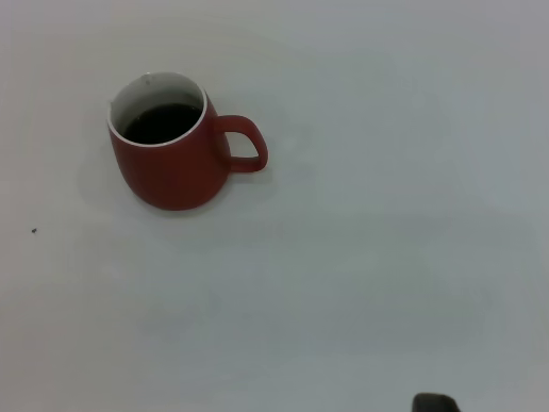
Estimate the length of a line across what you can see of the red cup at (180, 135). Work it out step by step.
Real size ≈ 11.5 cm
Edge pixels: (144, 74), (215, 194)
Size in the image = √((215 − 144)² + (194 − 74)²) = 139 px
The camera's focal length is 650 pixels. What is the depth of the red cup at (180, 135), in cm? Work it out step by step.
Distance = focal length × real size ÷ size in the image = 650 × 11.5 ÷ 139 = 53.8 cm
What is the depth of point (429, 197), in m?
0.575
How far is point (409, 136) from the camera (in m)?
0.609
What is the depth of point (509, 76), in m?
0.646
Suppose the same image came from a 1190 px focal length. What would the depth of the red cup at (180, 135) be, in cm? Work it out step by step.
Distance = focal length × real size ÷ size in the image = 1190 × 11.5 ÷ 139 = 98.5 cm
